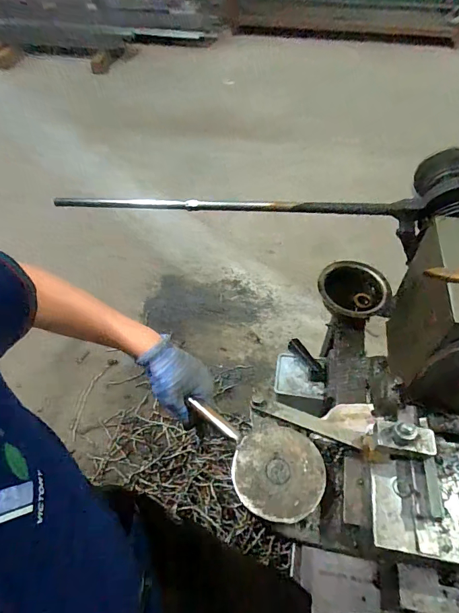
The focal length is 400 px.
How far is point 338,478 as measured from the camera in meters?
0.447

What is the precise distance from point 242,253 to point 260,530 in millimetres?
1199

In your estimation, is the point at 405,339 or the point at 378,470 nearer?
the point at 378,470

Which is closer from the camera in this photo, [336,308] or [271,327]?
[336,308]

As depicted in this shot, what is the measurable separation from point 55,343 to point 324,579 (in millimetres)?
1285

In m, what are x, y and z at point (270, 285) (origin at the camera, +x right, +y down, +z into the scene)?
(0.179, -0.090, 1.748)

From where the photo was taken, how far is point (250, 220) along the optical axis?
1770 millimetres

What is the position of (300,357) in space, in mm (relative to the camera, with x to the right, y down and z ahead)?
(138, 99, 774)

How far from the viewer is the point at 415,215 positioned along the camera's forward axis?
64.0 cm

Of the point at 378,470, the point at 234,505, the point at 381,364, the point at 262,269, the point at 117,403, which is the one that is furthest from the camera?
the point at 262,269

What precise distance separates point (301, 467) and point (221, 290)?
1359mm

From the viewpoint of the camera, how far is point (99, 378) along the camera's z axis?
1494mm

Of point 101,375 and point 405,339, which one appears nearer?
point 405,339

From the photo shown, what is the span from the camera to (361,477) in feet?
1.437

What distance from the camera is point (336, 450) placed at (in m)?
0.466

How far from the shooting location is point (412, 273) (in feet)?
1.895

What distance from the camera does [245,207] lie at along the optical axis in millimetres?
690

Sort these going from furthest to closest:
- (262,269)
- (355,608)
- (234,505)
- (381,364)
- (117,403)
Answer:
(262,269)
(117,403)
(234,505)
(381,364)
(355,608)

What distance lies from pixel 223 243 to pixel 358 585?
5.173 feet

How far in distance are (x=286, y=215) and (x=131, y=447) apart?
111.0 cm

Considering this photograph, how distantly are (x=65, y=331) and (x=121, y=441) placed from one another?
0.983 m

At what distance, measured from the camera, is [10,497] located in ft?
0.745

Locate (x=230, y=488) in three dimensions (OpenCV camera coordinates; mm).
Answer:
(3, 527, 1150)
